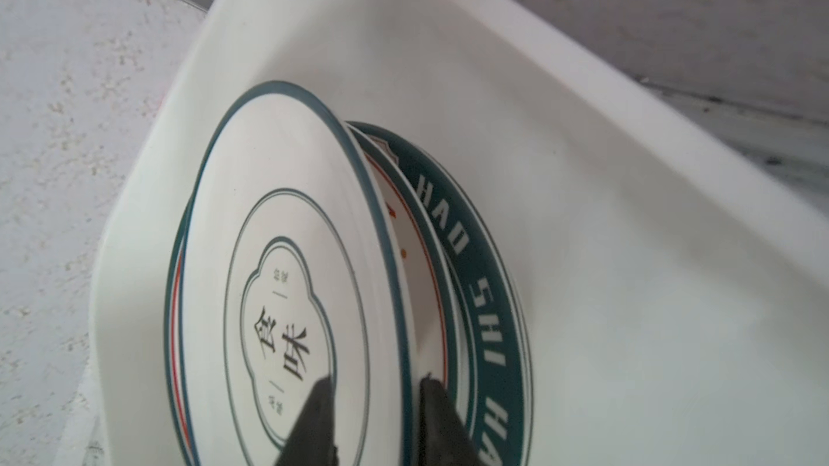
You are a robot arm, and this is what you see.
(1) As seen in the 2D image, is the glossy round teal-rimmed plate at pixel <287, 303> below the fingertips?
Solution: no
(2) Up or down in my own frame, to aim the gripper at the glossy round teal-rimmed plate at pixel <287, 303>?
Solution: down
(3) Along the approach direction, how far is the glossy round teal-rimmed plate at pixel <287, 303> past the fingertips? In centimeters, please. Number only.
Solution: 5.4
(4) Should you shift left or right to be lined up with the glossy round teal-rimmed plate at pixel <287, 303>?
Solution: left
